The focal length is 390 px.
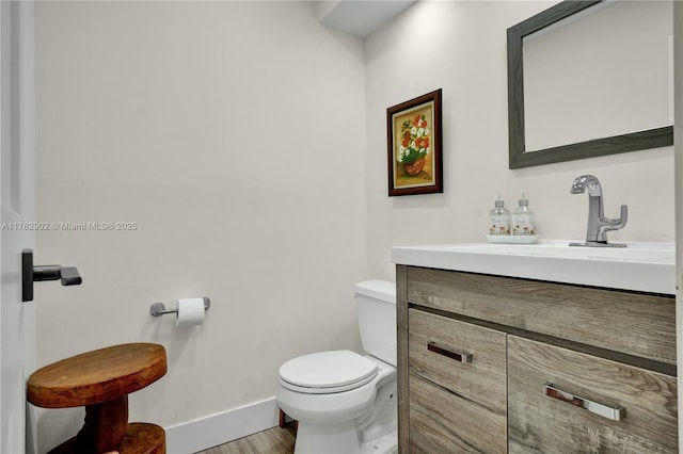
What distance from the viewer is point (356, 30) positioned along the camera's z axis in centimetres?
226

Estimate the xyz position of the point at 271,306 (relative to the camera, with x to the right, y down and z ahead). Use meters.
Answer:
(-0.37, 0.42, 2.02)

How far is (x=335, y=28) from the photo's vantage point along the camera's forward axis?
223 cm

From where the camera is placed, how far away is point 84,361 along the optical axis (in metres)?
1.32

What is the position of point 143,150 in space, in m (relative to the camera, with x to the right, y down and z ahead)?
(-0.87, -0.34, 1.70)

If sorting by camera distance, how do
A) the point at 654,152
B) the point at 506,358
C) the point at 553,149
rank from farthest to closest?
the point at 553,149 → the point at 654,152 → the point at 506,358

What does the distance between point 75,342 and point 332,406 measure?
1060mm

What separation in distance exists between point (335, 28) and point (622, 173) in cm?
167

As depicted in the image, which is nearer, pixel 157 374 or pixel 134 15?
pixel 157 374

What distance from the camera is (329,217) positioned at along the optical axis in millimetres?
2201

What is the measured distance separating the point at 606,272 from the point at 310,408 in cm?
114

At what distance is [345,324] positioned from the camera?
2.26 m

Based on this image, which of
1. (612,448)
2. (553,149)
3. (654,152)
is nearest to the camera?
(612,448)

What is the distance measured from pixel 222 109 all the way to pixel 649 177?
5.70ft

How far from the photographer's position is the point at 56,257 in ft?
4.98

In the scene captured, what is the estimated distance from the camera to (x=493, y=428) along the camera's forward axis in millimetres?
1008

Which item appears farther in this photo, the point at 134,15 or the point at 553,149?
the point at 134,15

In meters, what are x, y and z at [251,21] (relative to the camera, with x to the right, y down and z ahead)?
(-0.46, -1.05, 1.97)

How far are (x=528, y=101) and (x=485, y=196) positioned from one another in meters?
0.41

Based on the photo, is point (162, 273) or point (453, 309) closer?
point (453, 309)

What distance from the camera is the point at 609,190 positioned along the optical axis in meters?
1.29

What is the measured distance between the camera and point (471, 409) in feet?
3.51

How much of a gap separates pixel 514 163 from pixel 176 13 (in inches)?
64.7
